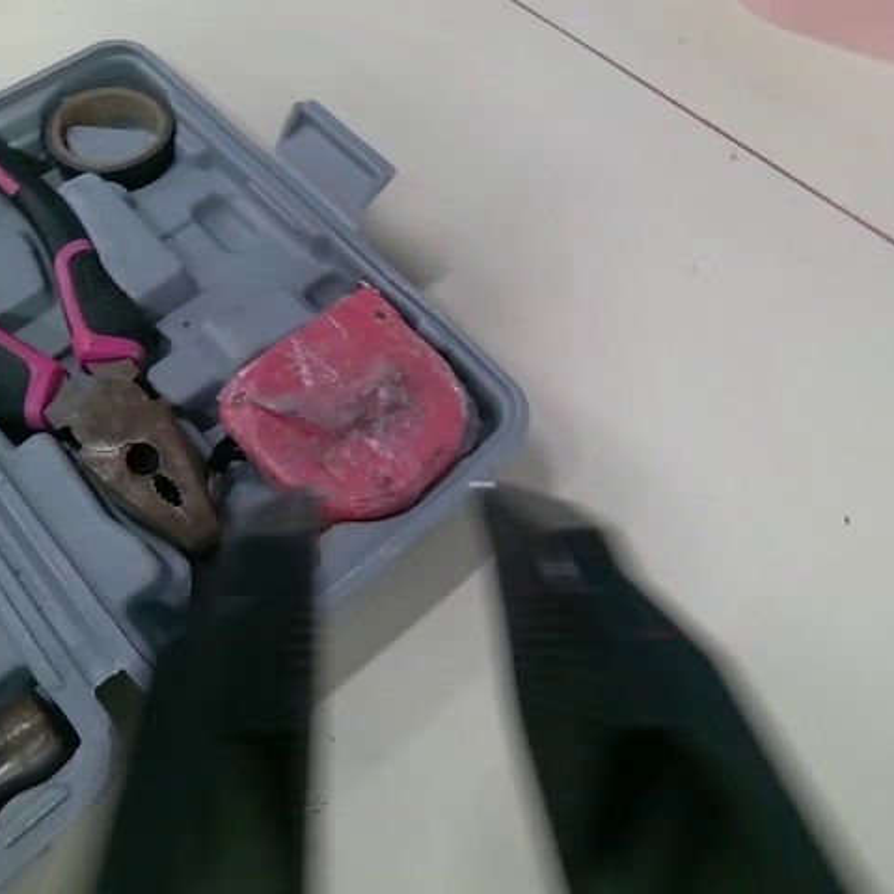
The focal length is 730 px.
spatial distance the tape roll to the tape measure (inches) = 5.5
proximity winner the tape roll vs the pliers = pliers
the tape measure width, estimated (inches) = 2.2
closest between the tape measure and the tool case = tape measure
